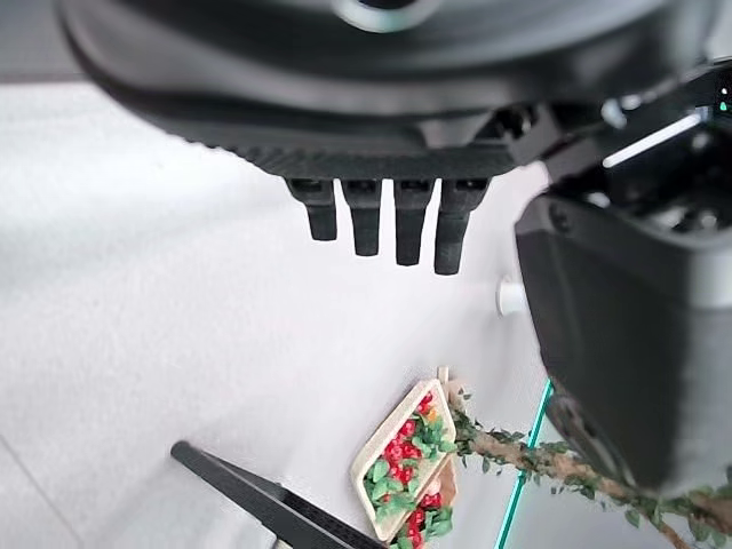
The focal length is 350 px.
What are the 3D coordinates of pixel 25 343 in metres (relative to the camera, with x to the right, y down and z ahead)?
(-0.494, 0.081, 0.466)

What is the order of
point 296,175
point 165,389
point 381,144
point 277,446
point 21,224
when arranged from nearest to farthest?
point 381,144, point 296,175, point 21,224, point 165,389, point 277,446

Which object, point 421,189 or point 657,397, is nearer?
point 657,397

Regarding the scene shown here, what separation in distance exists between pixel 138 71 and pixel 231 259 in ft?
2.320

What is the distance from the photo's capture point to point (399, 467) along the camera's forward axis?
104.9 centimetres

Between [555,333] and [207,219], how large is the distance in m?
0.705

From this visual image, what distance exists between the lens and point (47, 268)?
0.480 meters

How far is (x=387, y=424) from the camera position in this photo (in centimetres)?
114.1

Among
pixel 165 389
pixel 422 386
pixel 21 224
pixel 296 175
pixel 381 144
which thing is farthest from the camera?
pixel 422 386

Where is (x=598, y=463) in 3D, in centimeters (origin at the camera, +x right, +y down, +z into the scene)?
(5.2, 4.4, 8.5)

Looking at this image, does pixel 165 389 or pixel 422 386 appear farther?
pixel 422 386

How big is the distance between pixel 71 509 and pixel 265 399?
1.147 ft

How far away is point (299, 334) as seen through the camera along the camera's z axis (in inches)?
33.43

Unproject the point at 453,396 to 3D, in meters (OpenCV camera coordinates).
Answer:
(0.279, 0.462, 1.437)

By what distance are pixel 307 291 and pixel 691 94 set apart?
82.0 cm

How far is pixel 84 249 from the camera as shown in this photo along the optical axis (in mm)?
512

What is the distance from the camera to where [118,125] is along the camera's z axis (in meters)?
0.536

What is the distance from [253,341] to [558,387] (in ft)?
2.456

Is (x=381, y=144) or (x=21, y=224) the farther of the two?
(x=21, y=224)

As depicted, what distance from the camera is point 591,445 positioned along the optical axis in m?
0.083

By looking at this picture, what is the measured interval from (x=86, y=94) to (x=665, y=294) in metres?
0.711

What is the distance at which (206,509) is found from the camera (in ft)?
2.233

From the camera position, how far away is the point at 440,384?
1415 mm
